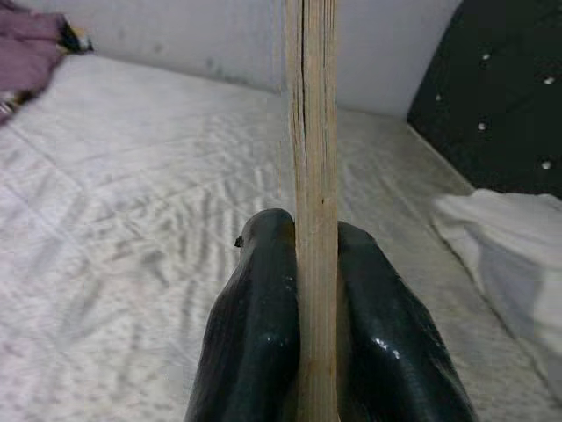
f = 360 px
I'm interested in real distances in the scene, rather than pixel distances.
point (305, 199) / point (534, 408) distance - 66.1 cm.
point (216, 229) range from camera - 65.6 cm.
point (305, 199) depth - 7.0 cm.
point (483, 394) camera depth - 52.1 cm.
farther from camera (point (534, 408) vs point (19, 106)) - Point (19, 106).
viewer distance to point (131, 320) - 46.9 cm.
